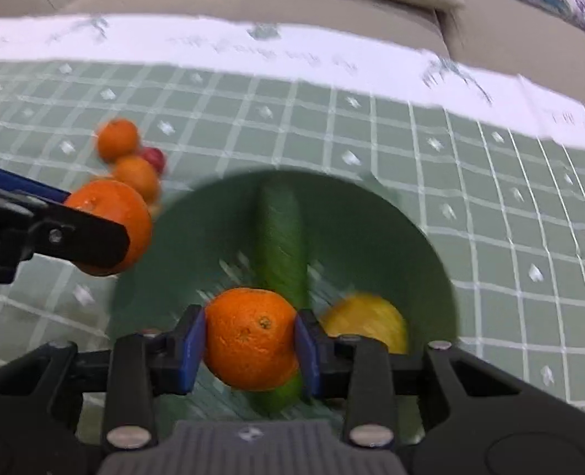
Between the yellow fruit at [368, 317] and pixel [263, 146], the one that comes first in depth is the yellow fruit at [368, 317].
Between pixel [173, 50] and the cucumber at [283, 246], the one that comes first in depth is the cucumber at [283, 246].
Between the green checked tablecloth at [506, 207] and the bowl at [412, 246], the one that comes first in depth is the bowl.
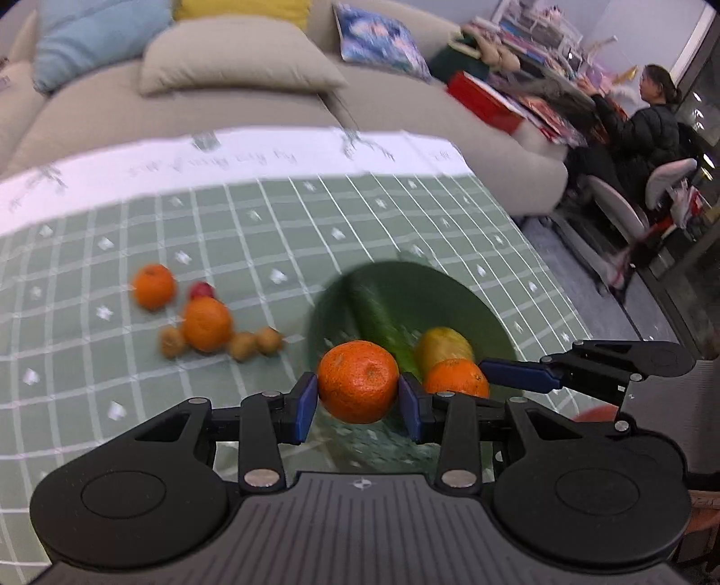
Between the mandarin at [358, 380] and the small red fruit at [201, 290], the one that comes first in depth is the mandarin.
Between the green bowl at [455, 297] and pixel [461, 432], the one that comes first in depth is pixel [461, 432].
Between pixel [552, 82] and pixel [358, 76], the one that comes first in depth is pixel [358, 76].
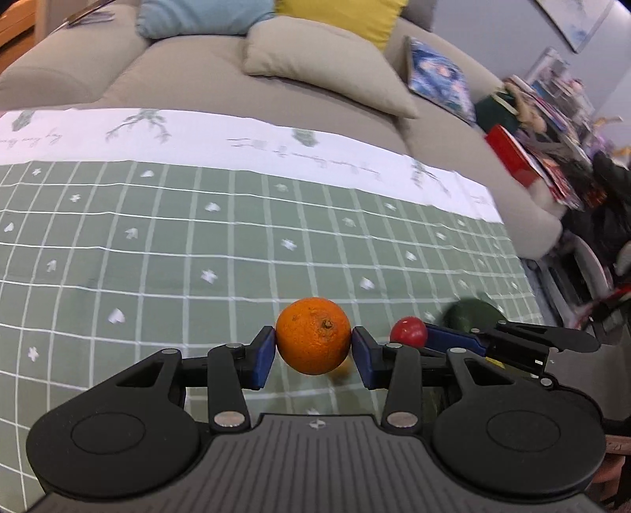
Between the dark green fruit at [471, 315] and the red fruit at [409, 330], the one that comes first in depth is the red fruit.
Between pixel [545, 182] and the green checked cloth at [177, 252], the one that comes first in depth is the green checked cloth at [177, 252].
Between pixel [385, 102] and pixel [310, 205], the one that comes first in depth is pixel [310, 205].
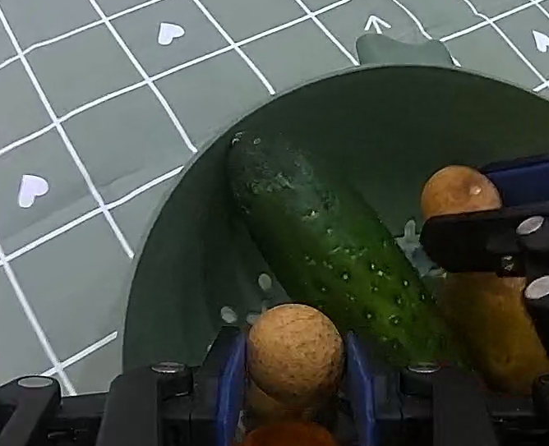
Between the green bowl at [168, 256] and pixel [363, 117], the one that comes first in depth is the green bowl at [168, 256].
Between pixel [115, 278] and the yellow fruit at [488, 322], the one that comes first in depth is the yellow fruit at [488, 322].
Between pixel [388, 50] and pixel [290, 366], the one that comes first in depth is pixel [290, 366].
